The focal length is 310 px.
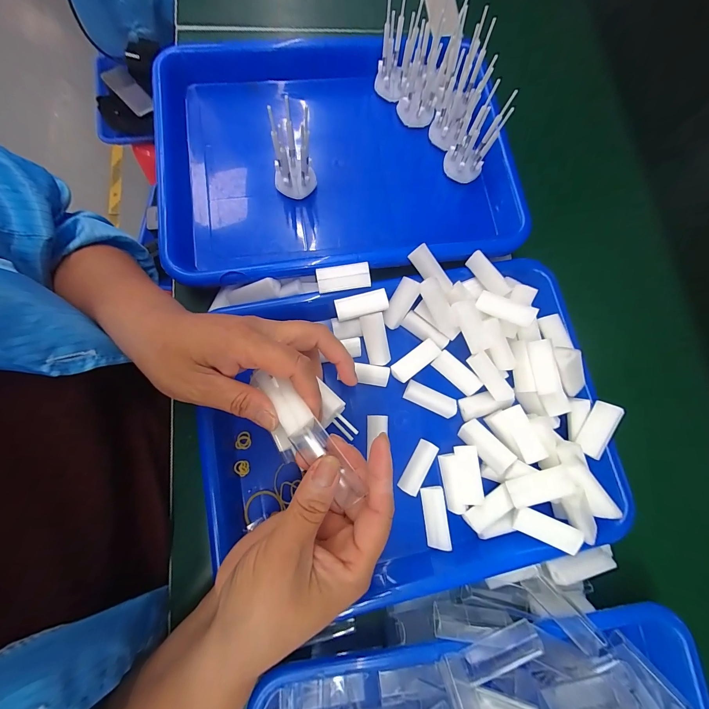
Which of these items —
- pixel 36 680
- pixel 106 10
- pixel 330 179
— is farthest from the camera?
pixel 106 10

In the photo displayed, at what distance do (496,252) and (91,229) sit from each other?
1.155ft

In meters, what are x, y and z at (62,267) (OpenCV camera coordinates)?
(-0.230, -0.068, 0.242)

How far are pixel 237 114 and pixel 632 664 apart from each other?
596mm

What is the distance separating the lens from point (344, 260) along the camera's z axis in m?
0.266

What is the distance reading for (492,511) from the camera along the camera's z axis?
0.823 feet

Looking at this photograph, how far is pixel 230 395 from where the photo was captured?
0.185 m

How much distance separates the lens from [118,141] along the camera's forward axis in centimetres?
66.2

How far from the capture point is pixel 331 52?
1.057ft

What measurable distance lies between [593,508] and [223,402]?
0.277 meters

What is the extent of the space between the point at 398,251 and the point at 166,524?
0.300 metres

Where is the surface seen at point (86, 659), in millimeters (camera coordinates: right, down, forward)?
(-140, 160, 161)

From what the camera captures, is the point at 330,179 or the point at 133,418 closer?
the point at 133,418

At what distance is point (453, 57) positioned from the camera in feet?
0.956

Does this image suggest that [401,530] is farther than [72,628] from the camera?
Yes

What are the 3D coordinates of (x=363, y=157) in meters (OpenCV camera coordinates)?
(0.010, -0.204, 0.319)

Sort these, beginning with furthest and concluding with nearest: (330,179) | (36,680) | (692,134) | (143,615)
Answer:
(692,134), (330,179), (143,615), (36,680)

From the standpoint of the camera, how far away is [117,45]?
0.746 m

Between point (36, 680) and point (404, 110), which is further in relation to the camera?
point (404, 110)

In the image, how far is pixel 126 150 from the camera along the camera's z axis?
42.76 inches

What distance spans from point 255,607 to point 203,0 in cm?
56.7

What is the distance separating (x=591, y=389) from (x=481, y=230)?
0.180 meters

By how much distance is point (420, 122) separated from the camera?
1.062 ft
